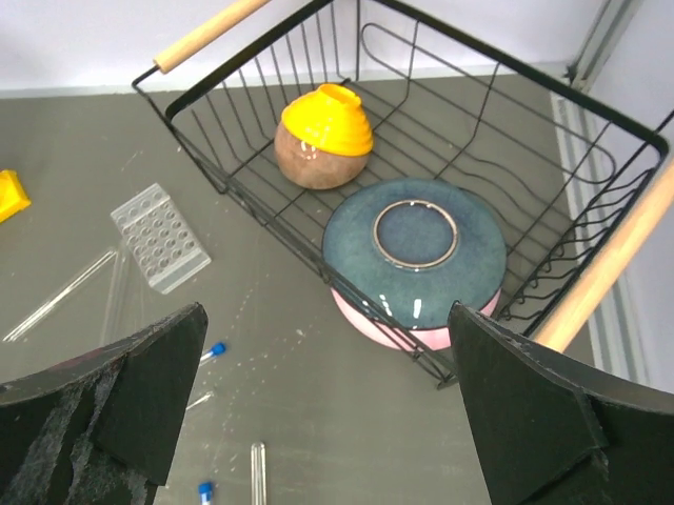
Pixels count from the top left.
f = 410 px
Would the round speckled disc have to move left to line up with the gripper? Yes.
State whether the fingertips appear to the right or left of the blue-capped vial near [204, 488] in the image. Right.
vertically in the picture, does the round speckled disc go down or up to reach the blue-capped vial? Down.
